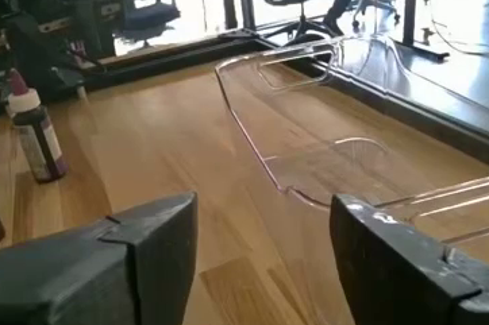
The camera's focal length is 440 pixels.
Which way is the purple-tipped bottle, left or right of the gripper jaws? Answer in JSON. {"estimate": "left"}
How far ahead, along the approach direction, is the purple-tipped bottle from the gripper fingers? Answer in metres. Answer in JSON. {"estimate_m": 0.311}
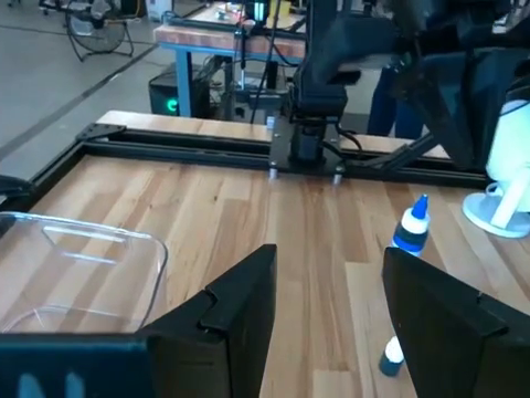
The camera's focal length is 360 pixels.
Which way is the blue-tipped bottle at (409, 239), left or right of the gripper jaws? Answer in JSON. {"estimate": "right"}
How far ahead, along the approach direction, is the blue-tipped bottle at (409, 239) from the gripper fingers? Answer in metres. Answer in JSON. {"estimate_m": 0.252}
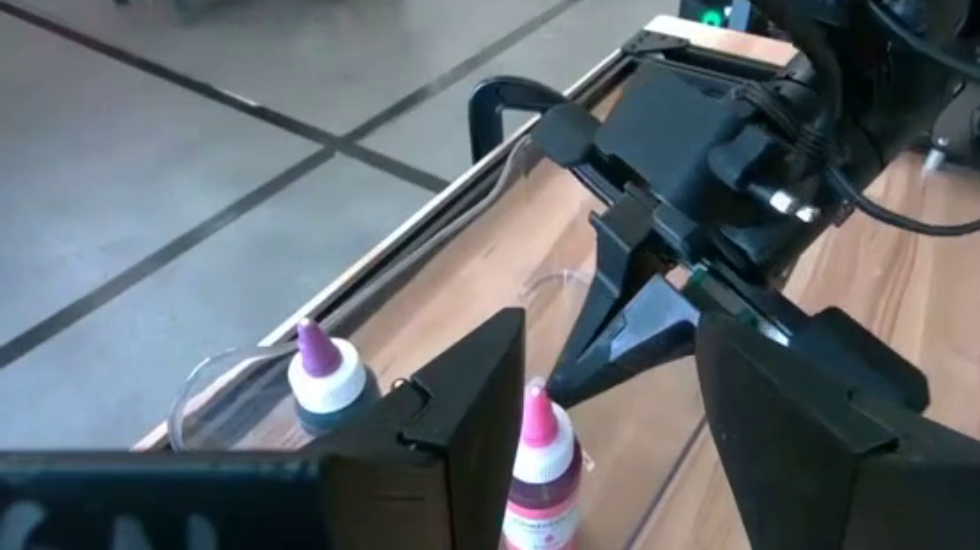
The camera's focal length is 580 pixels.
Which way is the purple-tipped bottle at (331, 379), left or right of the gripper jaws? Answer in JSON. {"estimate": "left"}
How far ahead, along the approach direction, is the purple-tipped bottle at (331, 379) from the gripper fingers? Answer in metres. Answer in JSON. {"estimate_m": 0.094}
